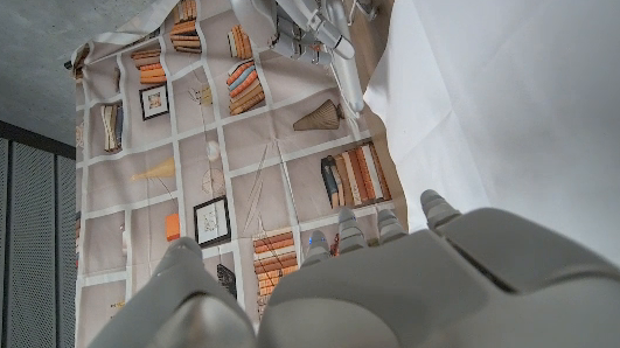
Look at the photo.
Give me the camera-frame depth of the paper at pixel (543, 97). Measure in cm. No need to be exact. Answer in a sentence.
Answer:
The depth of the paper at pixel (543, 97) is 15 centimeters.
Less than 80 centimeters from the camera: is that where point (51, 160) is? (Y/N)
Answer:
N.
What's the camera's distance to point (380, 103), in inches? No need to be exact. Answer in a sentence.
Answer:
The distance from the camera to point (380, 103) is 17 inches.
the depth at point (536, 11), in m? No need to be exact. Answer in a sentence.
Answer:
In this image, the depth of point (536, 11) is roughly 0.14 meters.
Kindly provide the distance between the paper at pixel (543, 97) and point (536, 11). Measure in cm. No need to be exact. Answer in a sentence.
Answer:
The distance separating the paper at pixel (543, 97) and point (536, 11) is roughly 4 centimeters.
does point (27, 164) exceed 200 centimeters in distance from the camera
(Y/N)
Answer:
N.
